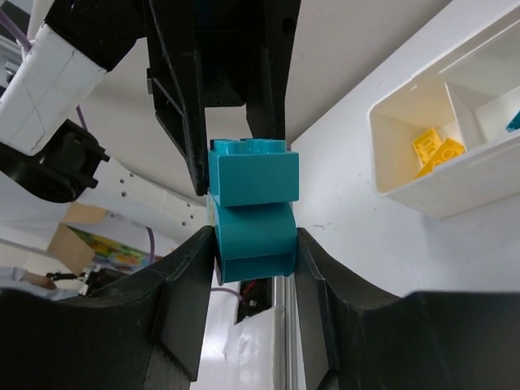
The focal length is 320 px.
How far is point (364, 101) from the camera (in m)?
0.583
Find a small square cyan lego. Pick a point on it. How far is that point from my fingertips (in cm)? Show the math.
Where the fingertips would meet: at (254, 233), depth ≈ 14.9 cm
Small square cyan lego: at (252, 171), depth ≈ 11.9 cm
Ahead = object depth − fingertip depth = 11.9 − 14.9 = -3.0 cm
Right of the fingertips ≈ 0.0 cm
Down from the fingertips ≈ -2.7 cm
Straight-line distance = √(ahead² + right² + down²) = √((-3.0)² + 0.0² + (-2.7)²) = 4.0 cm
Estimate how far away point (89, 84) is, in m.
0.293
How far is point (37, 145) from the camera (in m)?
0.358
